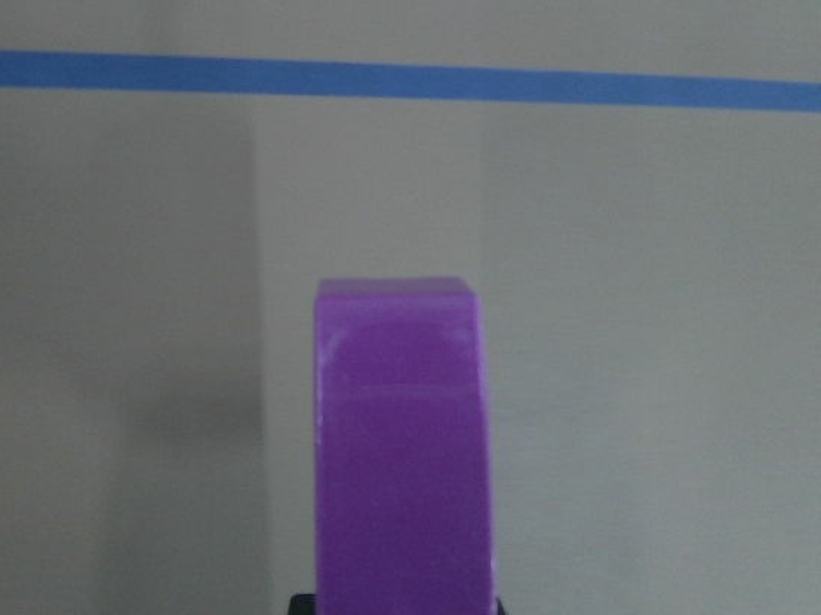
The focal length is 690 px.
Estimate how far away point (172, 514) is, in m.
0.216
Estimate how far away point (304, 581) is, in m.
0.225
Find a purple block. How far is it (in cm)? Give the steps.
Pixel: (403, 492)
Opposite edges: (316, 448), (488, 446)
Apparent span = √((488 − 316)² + (448 − 446)²) = 172 px
Actual span ≈ 3.1 cm
Distance from the camera = focal length × actual span ÷ apparent span = 690 × 3.1 ÷ 172 = 12.4 cm
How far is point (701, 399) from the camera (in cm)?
24.4
